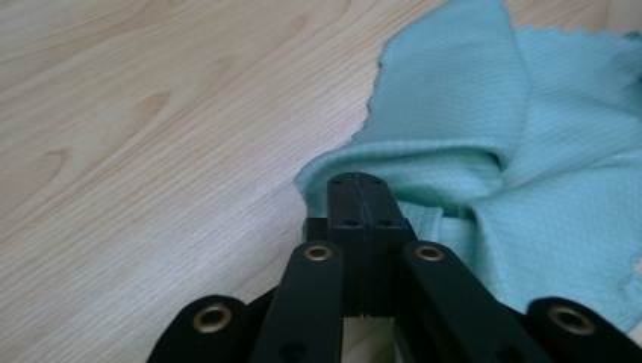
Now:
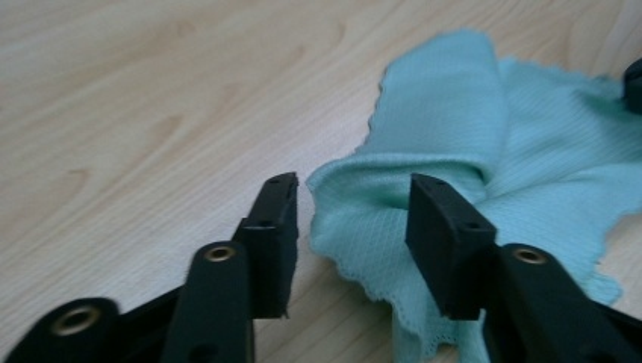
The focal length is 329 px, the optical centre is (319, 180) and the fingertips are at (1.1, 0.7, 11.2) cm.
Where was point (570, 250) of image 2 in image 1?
[604, 248]
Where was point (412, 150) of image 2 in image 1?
[416, 136]
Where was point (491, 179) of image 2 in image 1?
[508, 165]
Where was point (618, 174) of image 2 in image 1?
out of view
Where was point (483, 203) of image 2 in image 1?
[502, 195]
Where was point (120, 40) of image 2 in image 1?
[106, 9]
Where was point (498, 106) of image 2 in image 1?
[517, 79]
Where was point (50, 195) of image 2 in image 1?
[27, 179]
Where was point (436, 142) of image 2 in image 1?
[444, 125]
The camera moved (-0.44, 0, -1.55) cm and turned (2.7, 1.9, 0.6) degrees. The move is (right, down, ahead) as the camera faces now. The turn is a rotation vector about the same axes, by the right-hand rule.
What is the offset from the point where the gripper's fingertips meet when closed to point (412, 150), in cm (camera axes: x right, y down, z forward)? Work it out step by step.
Same point in image 1: (416, 136)
Lens distortion: small
With the camera's turn undone = (416, 136) rotated by (-2.7, -1.9, -0.6) degrees = (403, 151)
Parallax in x = 403 - 412 = -9 px, too small to triangulate
Estimated depth ≈ 14.2 cm
Right of the camera = (x - centre x) * depth / focal length = (412 - 319) * 14.2 / 329 = 4.0 cm
Down from the camera = (y - centre y) * depth / focal length = (150 - 180) * 14.2 / 329 = -1.3 cm
Offset = (right, down, depth) - fingertips = (4.0, -1.3, 14.2) - (1.1, 0.7, 11.2) = (2.9, -2.0, 3.0) cm
Would closing now pinch that exact spot? no
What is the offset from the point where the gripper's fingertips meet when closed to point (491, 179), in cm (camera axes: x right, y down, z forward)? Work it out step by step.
Same point in image 1: (508, 165)
Lens distortion: small
With the camera's turn undone = (508, 165) rotated by (-2.7, -1.9, -0.6) degrees = (493, 179)
Parallax in x = 493 - 491 = 2 px, too small to triangulate
Estimated depth ≈ 14.0 cm
Right of the camera = (x - centre x) * depth / focal length = (491 - 319) * 14.0 / 329 = 7.3 cm
Down from the camera = (y - centre y) * depth / focal length = (179 - 180) * 14.0 / 329 = 0.0 cm
Offset = (right, down, depth) - fingertips = (7.3, 0.0, 14.0) - (1.1, 0.7, 11.2) = (6.2, -0.7, 2.8) cm
Would closing now pinch that exact spot? no
